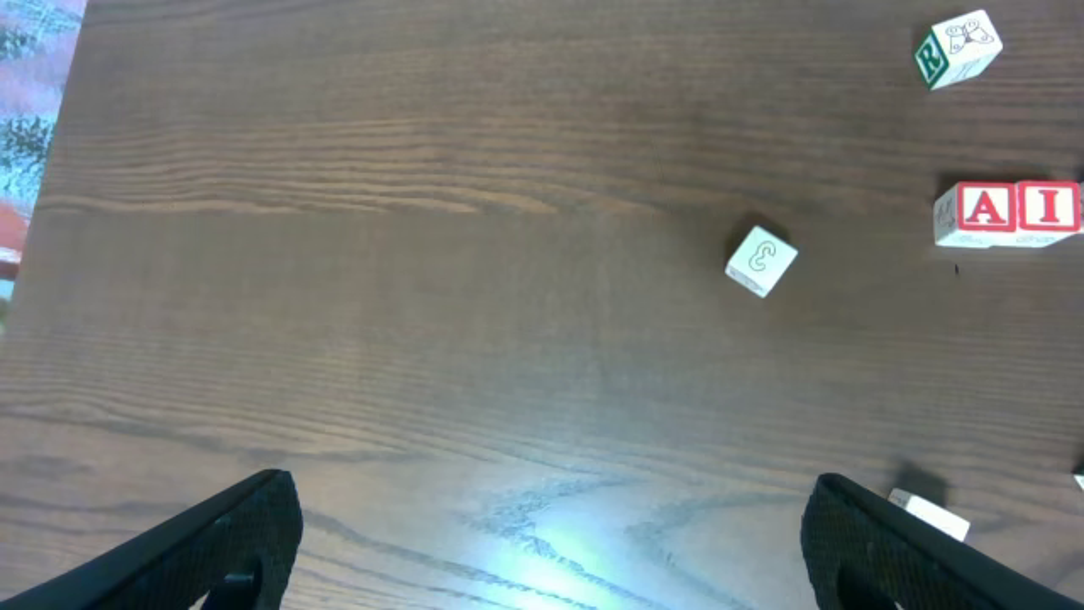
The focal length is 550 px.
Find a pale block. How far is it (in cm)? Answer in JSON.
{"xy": [976, 204], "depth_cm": 31.4}
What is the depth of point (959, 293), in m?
0.335
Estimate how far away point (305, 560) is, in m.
0.395
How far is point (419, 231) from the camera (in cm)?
42.4
